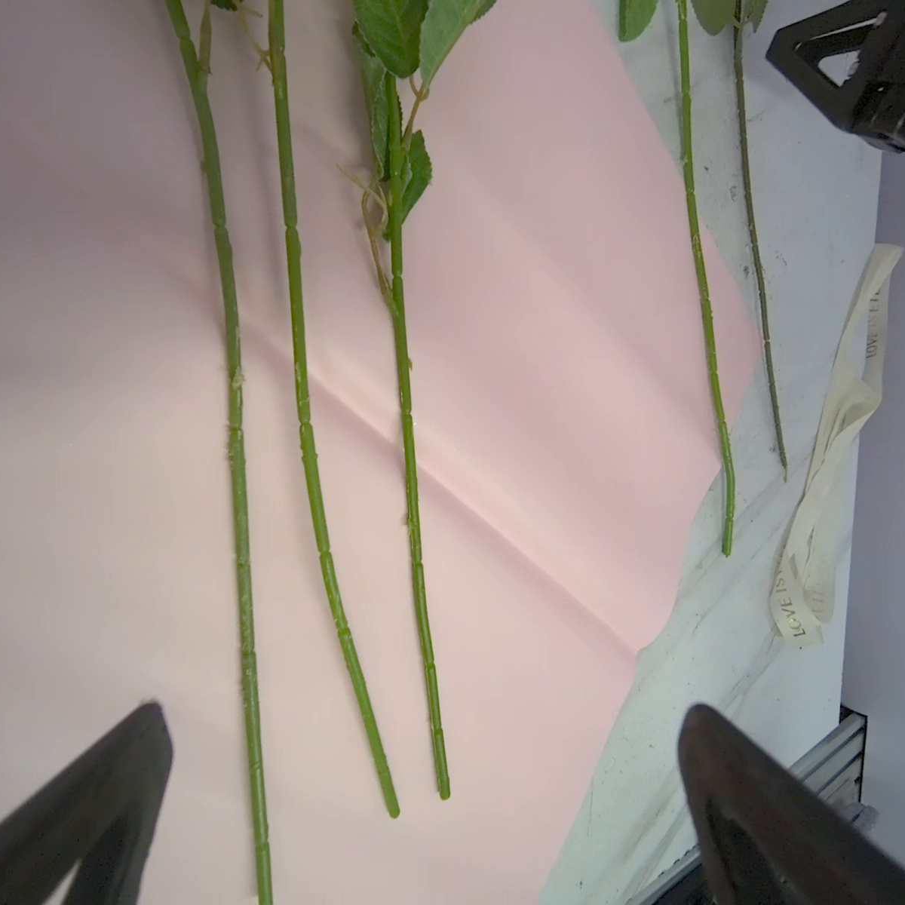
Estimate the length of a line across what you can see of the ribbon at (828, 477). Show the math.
Physical size ≈ 38.9 cm
Endpoints: (791, 645), (882, 243)
Apparent size = sqrt((882 - 791)^2 + (645 - 243)^2) = 412 px
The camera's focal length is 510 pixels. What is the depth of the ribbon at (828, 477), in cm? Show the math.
Depth = focal length * physical size / apparent size = 510 * 38.9 / 412 = 48.2 cm
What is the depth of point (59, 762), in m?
0.176
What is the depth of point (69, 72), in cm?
16.4
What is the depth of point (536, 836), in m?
0.310
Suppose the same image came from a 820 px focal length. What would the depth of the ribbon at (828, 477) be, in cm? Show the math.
Depth = focal length * physical size / apparent size = 820 * 38.9 / 412 = 77.4 cm
